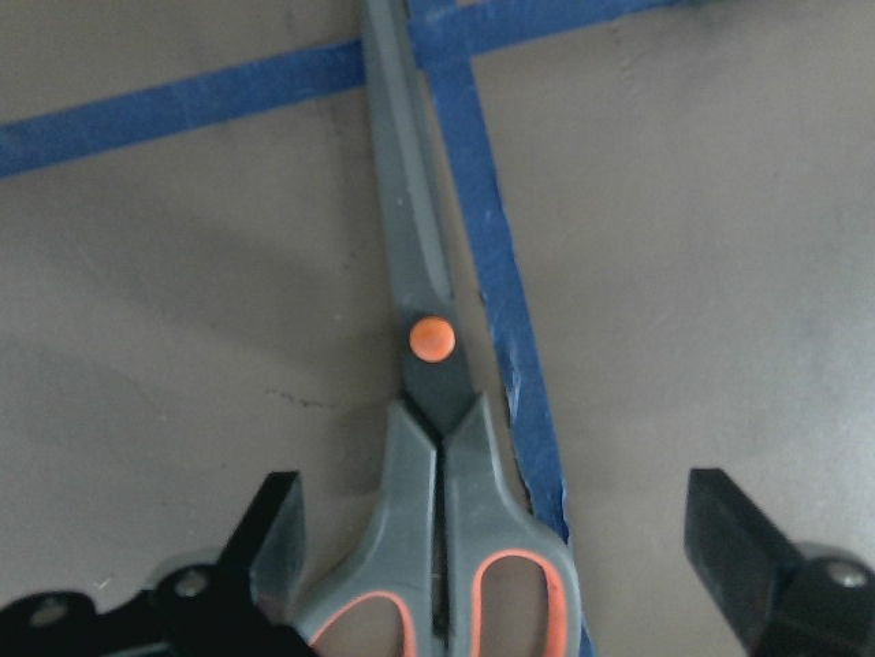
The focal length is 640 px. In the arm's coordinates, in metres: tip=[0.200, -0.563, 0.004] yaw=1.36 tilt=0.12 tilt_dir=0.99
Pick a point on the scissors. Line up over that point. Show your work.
Scissors: pixel (434, 397)
Going straight down, the gripper lands at: (495, 482)
Offset right in the image ≈ -0.014 m
Offset up in the image ≈ 0.023 m
Image right, in the arm's axes = (cos(yaw), sin(yaw)) = (cos(1.36), sin(1.36)) = (0.209, 0.978)
Image up, in the arm's axes = (-sin(yaw), cos(yaw)) = (-0.978, 0.209)
Move = offset right · image right + offset up · image up = -0.014 · (0.209, 0.978) + 0.023 · (-0.978, 0.209) = (-0.025, -0.009) m
Target = tip + move = (0.200, -0.563) + (-0.025, -0.009) = (0.175, -0.572) m
Distance to move = √((-0.025)² + (-0.009)²) = 0.027 m
Lined up to begin with (within 0.02 m)? 0.027 ≥ 0.02, so no
